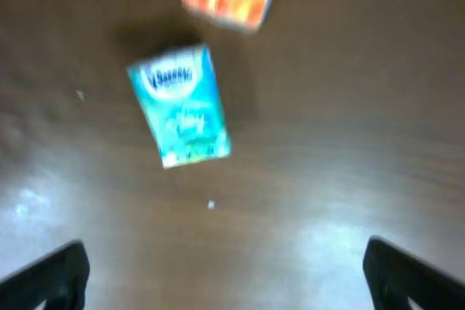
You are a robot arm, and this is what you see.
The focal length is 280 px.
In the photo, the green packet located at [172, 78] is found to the left of the gripper.
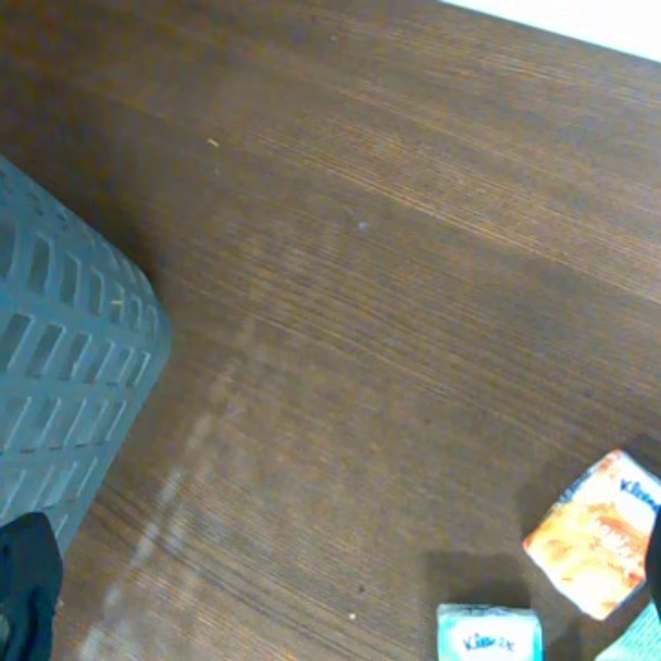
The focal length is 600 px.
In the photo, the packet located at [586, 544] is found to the right of the gripper.
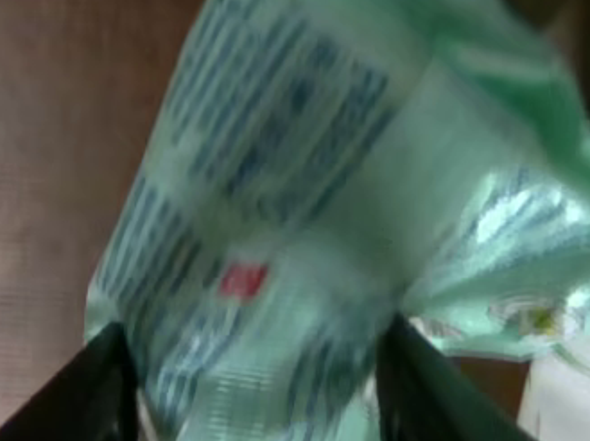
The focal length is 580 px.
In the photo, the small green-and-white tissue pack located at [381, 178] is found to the right of the gripper.
